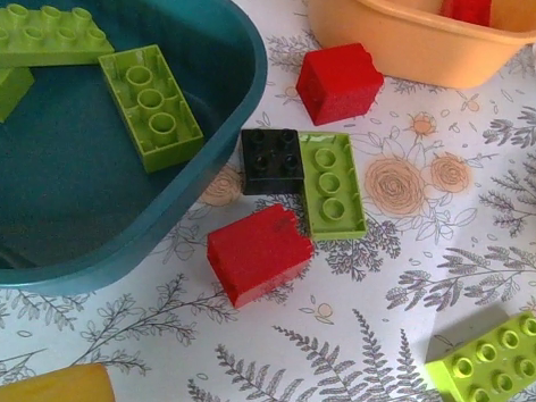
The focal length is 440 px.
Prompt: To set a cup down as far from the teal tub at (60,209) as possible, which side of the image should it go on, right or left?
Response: right

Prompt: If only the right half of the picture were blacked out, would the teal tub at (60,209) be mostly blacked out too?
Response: no

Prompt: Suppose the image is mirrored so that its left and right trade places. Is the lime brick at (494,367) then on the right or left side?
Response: left

